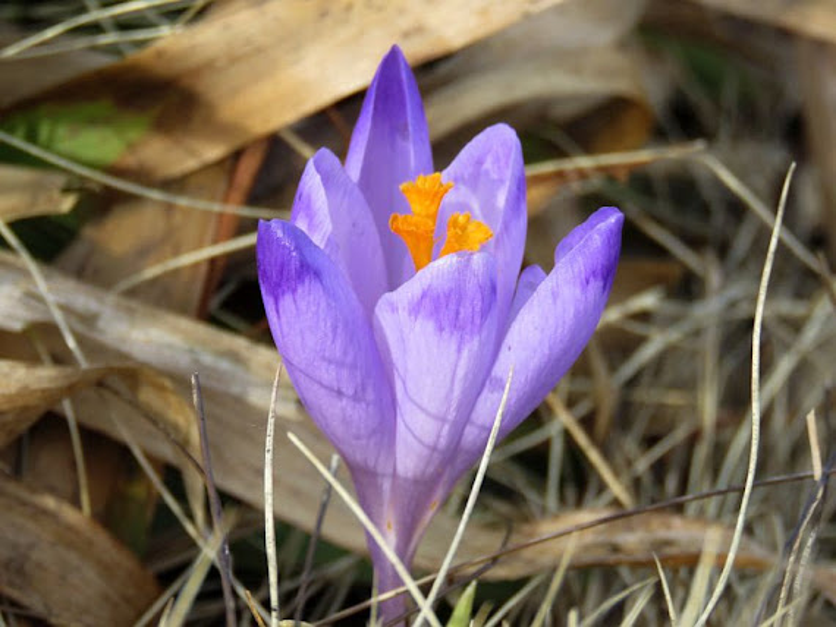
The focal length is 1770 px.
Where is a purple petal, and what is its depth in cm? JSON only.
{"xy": [434, 375], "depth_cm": 20.0}
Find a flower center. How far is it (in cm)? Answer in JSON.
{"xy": [427, 219], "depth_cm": 20.8}
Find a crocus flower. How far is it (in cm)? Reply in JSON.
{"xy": [420, 306], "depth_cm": 19.6}
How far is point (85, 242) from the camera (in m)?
0.277
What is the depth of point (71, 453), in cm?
25.5
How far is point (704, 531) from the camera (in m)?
0.251
